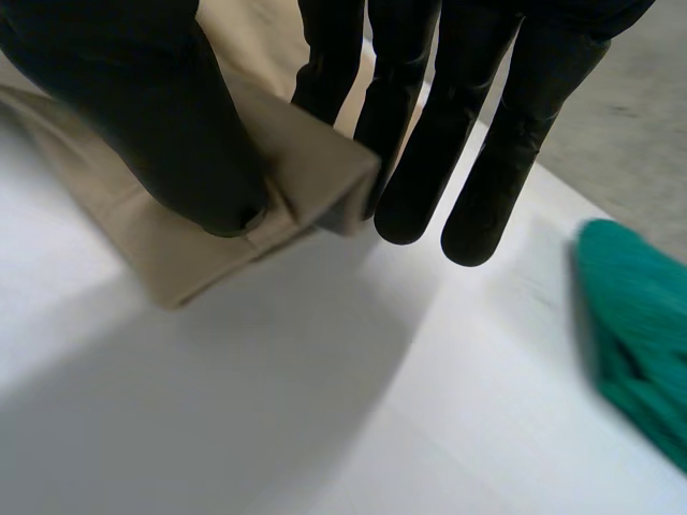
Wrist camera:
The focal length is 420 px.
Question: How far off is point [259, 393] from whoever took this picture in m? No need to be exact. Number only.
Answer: 0.12

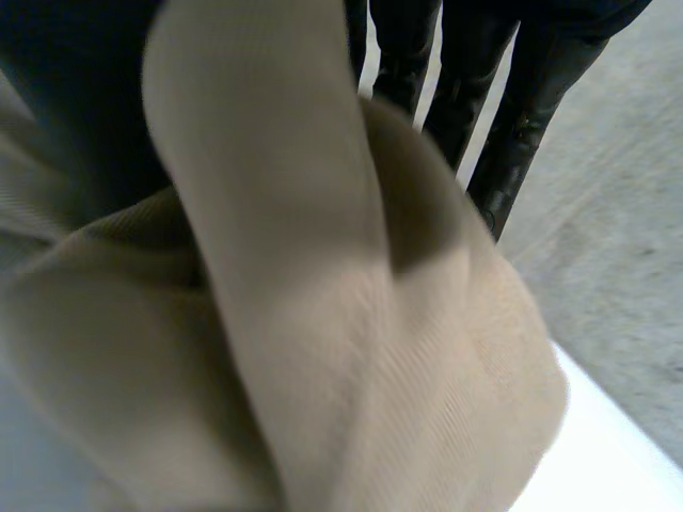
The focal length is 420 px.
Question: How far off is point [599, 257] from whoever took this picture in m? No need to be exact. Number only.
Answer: 0.52

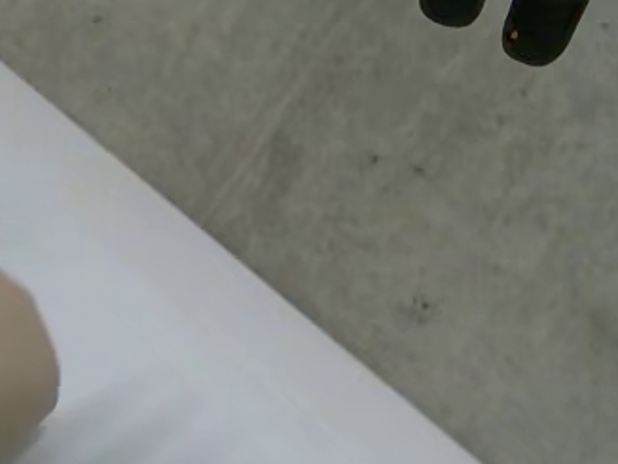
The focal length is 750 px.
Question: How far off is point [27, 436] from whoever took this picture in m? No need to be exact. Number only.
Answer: 0.33

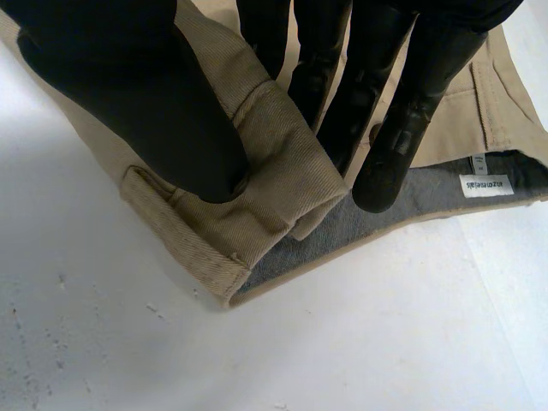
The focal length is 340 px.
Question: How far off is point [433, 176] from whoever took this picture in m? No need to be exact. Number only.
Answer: 0.23

